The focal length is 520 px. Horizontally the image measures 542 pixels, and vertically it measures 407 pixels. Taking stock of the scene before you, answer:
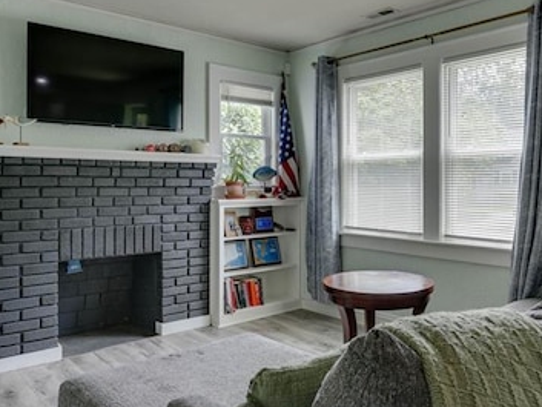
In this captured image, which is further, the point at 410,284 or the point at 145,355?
the point at 145,355

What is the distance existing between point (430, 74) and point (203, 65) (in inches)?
73.7

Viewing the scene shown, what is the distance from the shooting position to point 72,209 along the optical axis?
3591 mm

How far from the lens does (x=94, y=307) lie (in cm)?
416

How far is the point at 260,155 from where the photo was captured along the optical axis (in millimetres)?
4956

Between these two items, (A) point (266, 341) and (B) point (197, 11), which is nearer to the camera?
(A) point (266, 341)

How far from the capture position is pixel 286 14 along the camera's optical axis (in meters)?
3.95

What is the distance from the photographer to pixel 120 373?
1.92m

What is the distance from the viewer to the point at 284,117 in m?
4.85

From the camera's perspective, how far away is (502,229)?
3500 mm

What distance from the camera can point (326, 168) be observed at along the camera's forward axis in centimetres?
452

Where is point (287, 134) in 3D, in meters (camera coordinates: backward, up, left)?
(-4.83, 0.64, -0.16)

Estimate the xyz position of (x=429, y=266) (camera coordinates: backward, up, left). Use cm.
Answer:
(-389, -48, -119)

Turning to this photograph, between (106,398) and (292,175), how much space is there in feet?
10.9

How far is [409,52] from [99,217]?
104 inches

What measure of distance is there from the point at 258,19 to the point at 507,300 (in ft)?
8.95

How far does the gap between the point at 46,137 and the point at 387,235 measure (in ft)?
8.79

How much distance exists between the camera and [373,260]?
4293 millimetres

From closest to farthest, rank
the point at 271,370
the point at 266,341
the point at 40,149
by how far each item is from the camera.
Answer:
the point at 271,370 → the point at 266,341 → the point at 40,149

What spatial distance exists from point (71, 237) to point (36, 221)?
0.26 meters

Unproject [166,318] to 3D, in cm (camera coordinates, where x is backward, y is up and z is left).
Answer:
(-407, -91, 83)

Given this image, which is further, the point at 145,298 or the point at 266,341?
the point at 145,298

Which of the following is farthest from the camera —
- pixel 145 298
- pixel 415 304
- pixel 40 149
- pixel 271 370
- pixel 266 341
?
pixel 145 298
